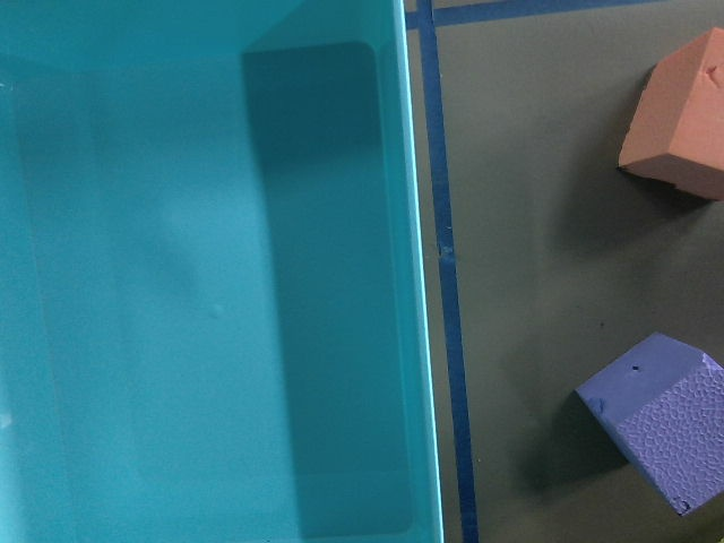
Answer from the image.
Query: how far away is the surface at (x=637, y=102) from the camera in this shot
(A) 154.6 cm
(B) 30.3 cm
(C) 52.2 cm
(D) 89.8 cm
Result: B
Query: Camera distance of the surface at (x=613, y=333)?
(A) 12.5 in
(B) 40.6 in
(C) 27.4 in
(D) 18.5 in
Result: A
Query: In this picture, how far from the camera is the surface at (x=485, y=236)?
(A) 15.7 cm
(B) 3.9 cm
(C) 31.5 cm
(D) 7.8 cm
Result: C
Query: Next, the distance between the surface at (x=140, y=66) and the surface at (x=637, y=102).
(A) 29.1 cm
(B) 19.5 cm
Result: A
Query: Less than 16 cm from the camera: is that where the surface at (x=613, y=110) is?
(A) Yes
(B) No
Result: B
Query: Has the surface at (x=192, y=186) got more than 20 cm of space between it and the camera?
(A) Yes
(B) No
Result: A
